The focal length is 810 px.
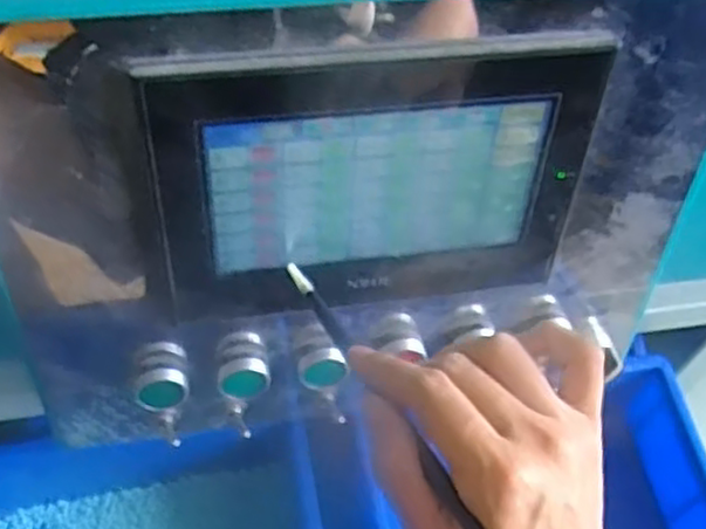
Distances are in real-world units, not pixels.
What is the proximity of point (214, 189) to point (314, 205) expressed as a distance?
49 millimetres

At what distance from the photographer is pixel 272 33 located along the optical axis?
325 mm

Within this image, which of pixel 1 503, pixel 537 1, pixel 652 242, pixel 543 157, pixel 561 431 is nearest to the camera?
pixel 561 431

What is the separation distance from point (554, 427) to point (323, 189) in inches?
5.87

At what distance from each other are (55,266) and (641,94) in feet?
0.931

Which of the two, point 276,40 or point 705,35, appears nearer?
point 276,40

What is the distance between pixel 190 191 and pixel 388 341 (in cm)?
15.4

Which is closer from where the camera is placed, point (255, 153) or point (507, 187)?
point (255, 153)

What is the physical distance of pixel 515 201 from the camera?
15.81 inches

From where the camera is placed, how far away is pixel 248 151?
1.160 feet

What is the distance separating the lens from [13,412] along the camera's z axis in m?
0.575

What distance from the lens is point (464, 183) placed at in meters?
0.390

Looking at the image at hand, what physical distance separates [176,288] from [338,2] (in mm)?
158

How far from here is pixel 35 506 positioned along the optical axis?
2.197 feet

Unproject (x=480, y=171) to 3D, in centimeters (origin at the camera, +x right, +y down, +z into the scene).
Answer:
(6.1, -4.4, 38.7)

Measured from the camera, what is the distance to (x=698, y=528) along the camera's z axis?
0.641m

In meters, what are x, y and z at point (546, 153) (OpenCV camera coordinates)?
(0.091, -0.052, 0.385)

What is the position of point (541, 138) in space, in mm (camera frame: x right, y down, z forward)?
(87, -58, 378)

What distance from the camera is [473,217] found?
1.329ft

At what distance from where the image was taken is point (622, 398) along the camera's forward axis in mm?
722

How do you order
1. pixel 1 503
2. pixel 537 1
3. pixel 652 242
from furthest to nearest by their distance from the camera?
pixel 1 503, pixel 652 242, pixel 537 1

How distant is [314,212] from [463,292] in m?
0.105
